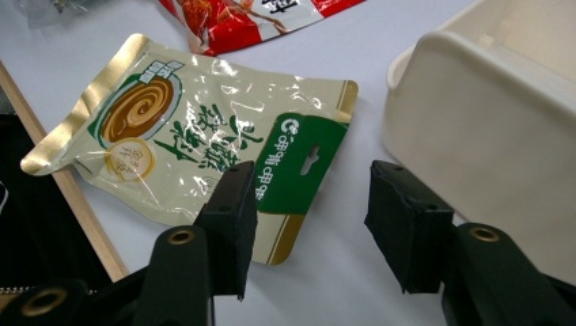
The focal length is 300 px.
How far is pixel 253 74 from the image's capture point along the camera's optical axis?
0.720 feet

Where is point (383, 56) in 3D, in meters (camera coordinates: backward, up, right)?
(-0.222, 0.080, 0.072)

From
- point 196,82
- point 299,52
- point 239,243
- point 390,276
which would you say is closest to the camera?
point 239,243

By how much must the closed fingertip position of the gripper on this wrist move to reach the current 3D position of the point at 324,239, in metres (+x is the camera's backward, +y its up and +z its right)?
(-0.047, -0.035, 0.011)

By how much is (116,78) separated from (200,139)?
86 millimetres

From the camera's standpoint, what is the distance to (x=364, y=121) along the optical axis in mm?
195

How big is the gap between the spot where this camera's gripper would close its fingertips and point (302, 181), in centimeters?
5.3

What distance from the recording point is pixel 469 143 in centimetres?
11.5

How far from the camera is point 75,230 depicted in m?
0.222

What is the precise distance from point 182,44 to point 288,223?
185 mm

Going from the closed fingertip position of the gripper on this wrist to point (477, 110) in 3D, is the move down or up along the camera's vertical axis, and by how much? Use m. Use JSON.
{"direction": "up", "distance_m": 0.025}

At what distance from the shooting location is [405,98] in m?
0.128

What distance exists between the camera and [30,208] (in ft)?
0.766

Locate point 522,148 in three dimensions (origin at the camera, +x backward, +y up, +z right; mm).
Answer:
(-98, 5, 78)

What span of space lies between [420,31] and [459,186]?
0.495ft

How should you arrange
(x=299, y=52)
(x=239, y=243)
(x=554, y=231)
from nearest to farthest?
(x=239, y=243) < (x=554, y=231) < (x=299, y=52)

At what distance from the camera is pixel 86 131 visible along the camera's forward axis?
18.9 cm

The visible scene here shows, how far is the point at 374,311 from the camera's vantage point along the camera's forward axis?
0.141 metres

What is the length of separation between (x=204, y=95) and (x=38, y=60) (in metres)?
0.172

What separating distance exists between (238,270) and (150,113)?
15.2 cm

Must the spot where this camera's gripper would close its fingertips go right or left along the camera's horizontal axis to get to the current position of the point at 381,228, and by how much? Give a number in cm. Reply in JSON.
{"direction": "right", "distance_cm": 2.0}

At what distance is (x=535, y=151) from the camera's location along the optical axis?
3.69 inches

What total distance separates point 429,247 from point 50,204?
0.924 ft

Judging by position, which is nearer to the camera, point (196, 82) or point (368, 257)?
point (368, 257)

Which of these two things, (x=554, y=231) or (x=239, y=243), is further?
(x=554, y=231)

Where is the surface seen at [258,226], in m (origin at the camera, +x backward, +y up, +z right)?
(-0.158, -0.034, -0.015)

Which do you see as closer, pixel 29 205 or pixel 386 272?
pixel 386 272
